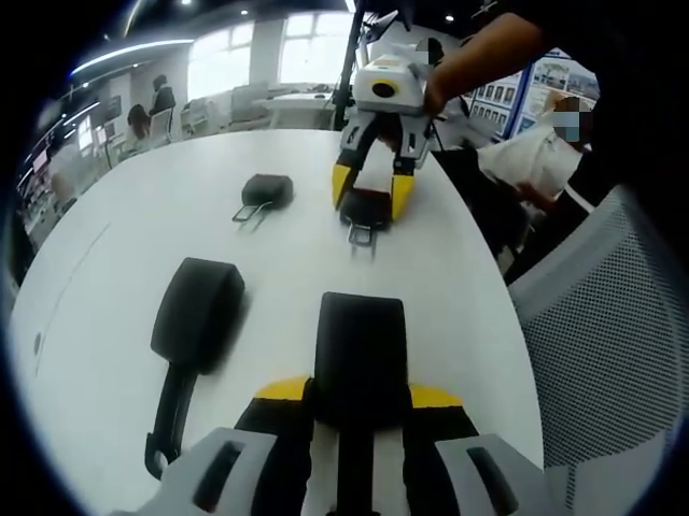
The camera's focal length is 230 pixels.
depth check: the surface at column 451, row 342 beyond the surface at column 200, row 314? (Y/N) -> Y
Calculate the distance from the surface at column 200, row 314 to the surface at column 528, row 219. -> about 112.6 cm
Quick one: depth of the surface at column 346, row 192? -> about 23.2 cm
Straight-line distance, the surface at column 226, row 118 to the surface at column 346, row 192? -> about 455.4 cm
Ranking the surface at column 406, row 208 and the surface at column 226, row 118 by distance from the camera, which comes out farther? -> the surface at column 226, row 118
